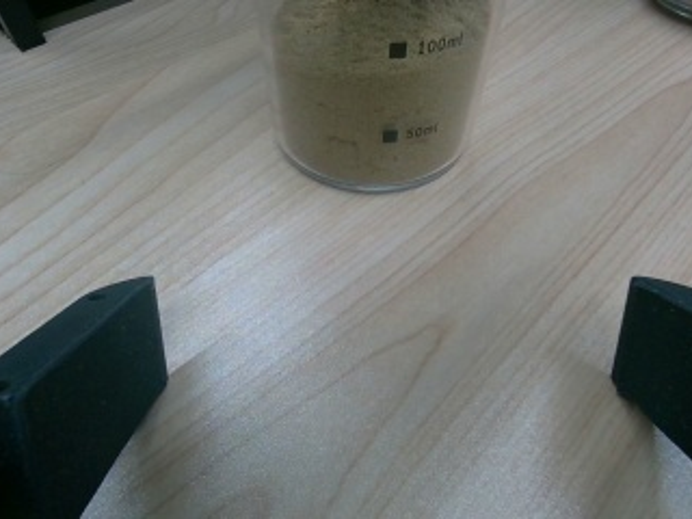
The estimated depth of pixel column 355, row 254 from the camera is 114 millimeters.
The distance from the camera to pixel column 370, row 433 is 88 millimeters.
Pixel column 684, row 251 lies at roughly 114 millimeters from the camera.
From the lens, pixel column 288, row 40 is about 104 millimeters away.
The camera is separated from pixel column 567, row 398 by 92 millimeters.
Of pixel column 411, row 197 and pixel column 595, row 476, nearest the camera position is pixel column 595, row 476.
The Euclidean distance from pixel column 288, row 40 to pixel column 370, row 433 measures 85 millimeters.
